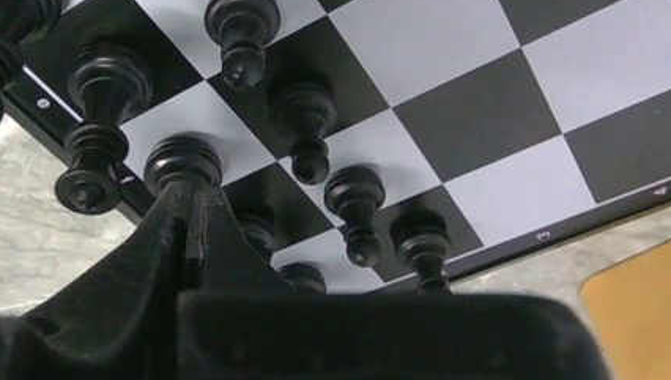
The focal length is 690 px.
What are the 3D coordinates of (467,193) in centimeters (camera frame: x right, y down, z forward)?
(3.4, 0.0, 19.1)

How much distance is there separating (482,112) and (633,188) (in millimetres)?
54

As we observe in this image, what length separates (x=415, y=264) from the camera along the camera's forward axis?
0.642 ft

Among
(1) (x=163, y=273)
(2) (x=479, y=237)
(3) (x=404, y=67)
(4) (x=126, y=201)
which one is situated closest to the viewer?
(1) (x=163, y=273)

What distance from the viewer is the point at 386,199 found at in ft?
0.623

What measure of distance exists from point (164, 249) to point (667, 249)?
0.625 ft

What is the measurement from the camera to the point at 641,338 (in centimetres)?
23.3

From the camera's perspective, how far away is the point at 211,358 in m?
0.033

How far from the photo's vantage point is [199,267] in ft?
0.321

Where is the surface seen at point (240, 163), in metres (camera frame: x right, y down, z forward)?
(-0.025, -0.007, 0.173)

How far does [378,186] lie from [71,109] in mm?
79

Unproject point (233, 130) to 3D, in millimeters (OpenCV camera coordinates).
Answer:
(-25, -15, 165)

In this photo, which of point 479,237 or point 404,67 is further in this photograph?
point 479,237

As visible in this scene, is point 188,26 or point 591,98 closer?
point 188,26

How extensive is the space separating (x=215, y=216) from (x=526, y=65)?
0.269 ft

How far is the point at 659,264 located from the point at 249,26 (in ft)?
0.556

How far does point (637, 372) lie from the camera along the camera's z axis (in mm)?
229

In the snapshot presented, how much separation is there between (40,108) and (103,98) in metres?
0.027

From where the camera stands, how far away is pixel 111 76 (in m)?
0.139

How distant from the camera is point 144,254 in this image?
0.336ft

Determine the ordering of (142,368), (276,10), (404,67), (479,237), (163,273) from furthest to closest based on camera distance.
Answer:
1. (479,237)
2. (404,67)
3. (276,10)
4. (163,273)
5. (142,368)

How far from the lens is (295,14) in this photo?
14.3 centimetres

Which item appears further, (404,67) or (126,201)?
(126,201)
